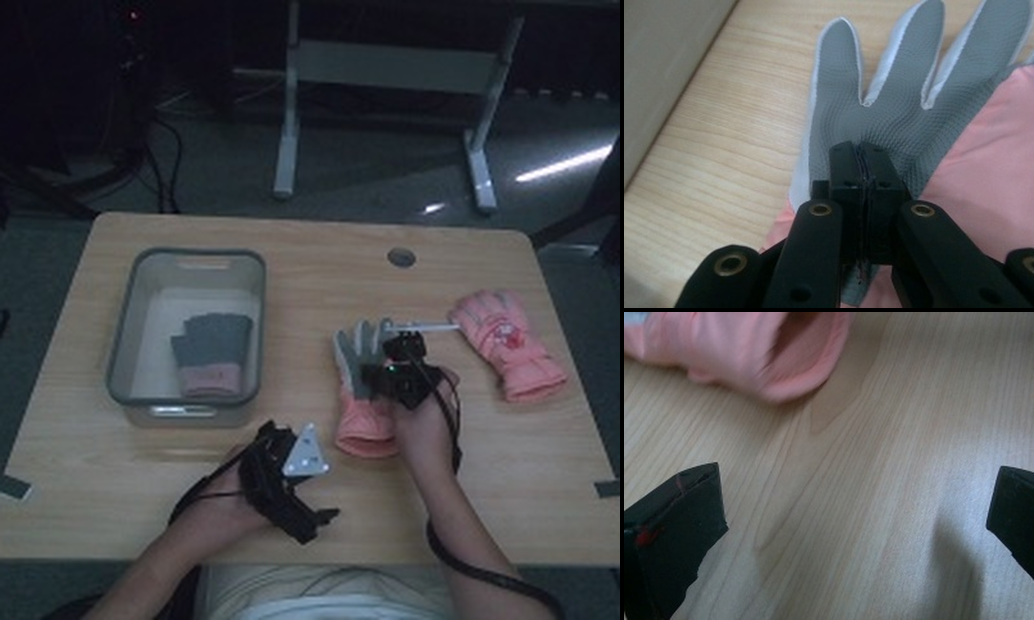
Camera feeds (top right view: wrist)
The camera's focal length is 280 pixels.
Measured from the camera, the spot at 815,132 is 14.3 cm away.
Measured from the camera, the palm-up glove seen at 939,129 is 13.1 cm away.
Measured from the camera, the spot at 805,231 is 6.4 cm away.
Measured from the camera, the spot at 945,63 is 14.2 cm away.
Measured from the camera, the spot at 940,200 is 11.4 cm away.
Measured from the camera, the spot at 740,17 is 22.5 cm away.
